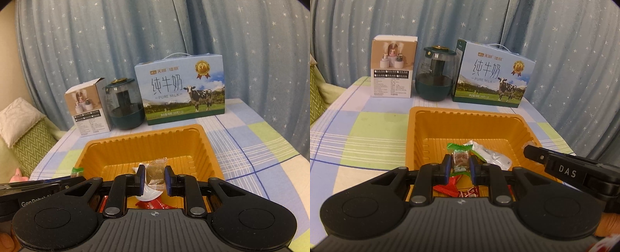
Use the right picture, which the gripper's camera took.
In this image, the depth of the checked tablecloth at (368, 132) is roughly 11.1 in.
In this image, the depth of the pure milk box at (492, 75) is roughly 17.9 in.
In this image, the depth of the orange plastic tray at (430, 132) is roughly 12.1 in.
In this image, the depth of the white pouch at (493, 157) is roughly 10.7 in.
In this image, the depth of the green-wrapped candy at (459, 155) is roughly 5.8 in.
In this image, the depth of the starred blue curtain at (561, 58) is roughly 22.9 in.
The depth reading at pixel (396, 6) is 20.0 in.
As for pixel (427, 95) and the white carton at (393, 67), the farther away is pixel (427, 95).
